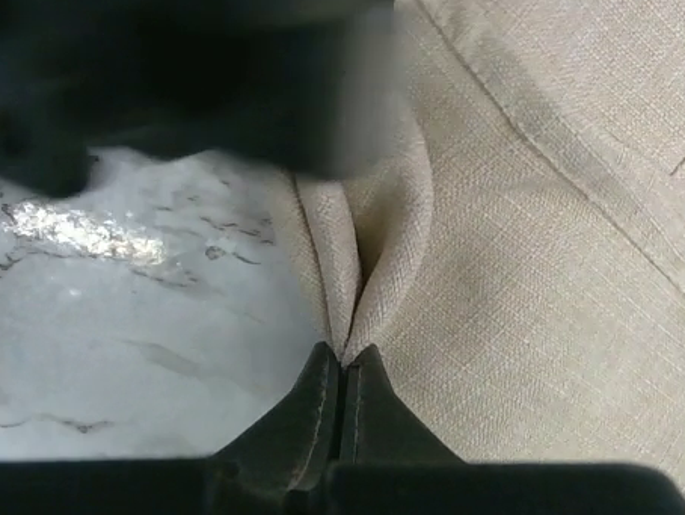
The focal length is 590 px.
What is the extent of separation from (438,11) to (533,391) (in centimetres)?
10.4

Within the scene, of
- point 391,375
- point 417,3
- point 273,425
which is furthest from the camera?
point 391,375

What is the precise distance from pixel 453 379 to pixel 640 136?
82 millimetres

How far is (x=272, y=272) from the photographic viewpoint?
6.07 inches

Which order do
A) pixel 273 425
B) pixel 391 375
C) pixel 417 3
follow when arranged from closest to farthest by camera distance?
pixel 273 425
pixel 417 3
pixel 391 375

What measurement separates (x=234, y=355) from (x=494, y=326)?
70 mm

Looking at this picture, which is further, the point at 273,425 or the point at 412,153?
the point at 412,153

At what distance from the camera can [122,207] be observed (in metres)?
0.146

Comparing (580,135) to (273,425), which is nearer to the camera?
(273,425)

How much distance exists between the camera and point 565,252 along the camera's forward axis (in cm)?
15.6

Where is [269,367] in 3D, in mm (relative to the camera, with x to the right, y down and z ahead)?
(-20, 30, 161)

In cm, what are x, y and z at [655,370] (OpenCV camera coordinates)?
(9.3, 3.4, 16.9)

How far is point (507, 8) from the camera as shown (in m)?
0.141

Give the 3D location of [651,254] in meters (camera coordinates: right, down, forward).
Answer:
(0.086, -0.001, 0.160)

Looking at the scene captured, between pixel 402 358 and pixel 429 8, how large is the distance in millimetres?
88

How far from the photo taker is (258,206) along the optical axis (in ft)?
0.489

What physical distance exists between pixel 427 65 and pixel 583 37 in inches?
1.58

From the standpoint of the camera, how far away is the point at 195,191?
14.6cm

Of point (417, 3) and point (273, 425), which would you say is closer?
point (273, 425)

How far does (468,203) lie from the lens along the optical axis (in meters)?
0.151

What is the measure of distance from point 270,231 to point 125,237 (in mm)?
35

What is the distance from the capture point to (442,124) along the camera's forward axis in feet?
0.483

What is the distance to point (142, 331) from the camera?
0.155 metres
